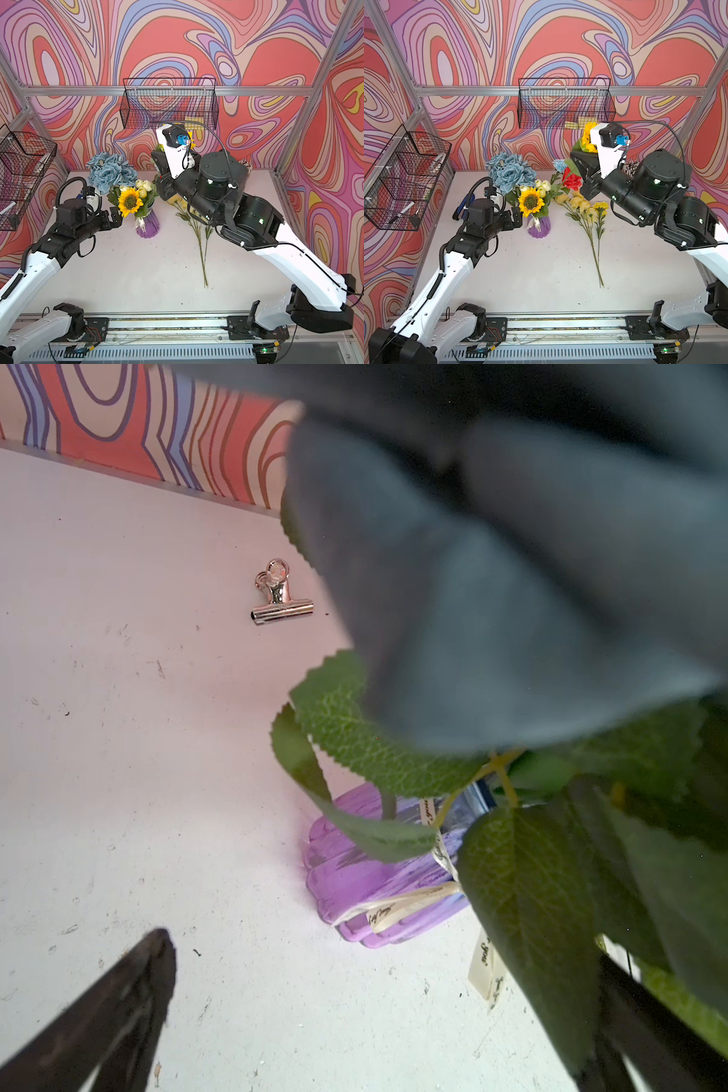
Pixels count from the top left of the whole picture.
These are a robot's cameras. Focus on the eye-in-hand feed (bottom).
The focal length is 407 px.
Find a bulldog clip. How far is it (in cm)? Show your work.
Pixel: (281, 594)
Endpoints: (271, 560), (283, 618)
Apparent span = sqrt((283 - 271)**2 + (618 - 560)**2) = 59 px
Physical span ~ 5.6 cm
Distance from the camera = focal length * physical span / apparent span = 407 * 5.6 / 59 = 38.6 cm
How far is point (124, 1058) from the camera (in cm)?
8.0
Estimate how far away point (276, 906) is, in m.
0.297
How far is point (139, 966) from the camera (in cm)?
8.2
